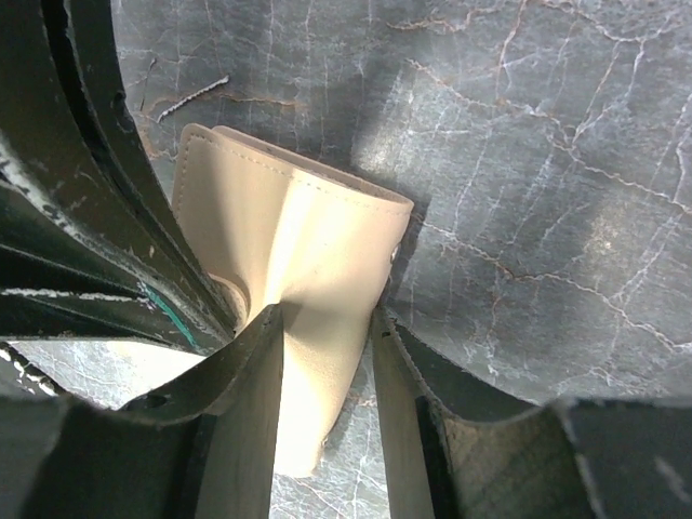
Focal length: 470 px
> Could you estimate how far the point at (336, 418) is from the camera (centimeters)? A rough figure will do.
about 16 cm
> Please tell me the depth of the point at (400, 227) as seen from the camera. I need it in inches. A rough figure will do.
about 5 in
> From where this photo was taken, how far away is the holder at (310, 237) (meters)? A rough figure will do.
about 0.14 m
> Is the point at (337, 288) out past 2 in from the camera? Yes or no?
yes
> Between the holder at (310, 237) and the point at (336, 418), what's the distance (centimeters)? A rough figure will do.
about 7 cm
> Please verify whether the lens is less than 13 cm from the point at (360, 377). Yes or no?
no
